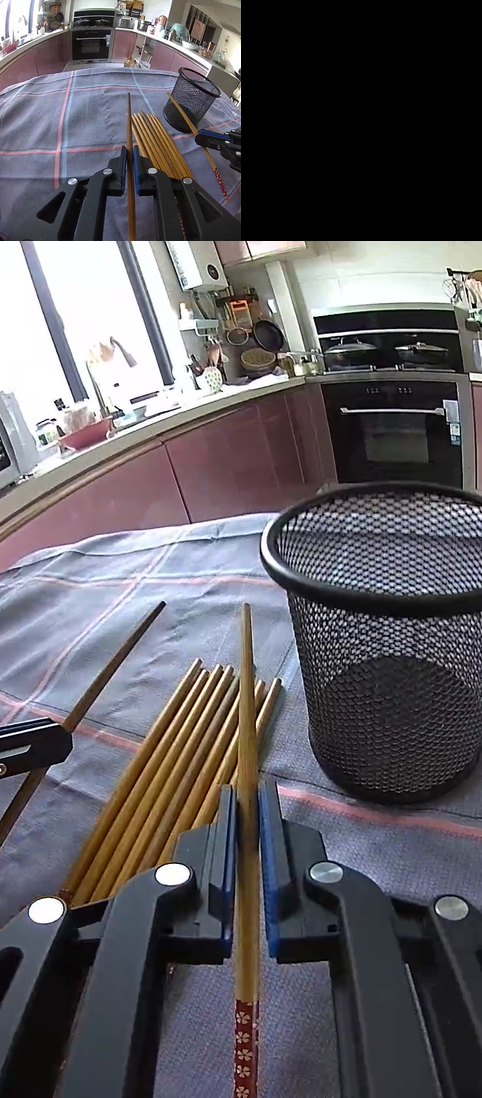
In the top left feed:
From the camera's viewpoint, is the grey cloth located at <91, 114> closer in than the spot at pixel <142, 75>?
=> yes
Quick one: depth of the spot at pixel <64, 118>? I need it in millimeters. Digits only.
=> 183
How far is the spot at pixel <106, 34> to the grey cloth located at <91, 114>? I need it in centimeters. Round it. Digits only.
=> 222
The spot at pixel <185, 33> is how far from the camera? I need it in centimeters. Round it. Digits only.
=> 105
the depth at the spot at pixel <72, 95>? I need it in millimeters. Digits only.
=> 227
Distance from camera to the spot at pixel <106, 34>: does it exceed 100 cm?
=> yes
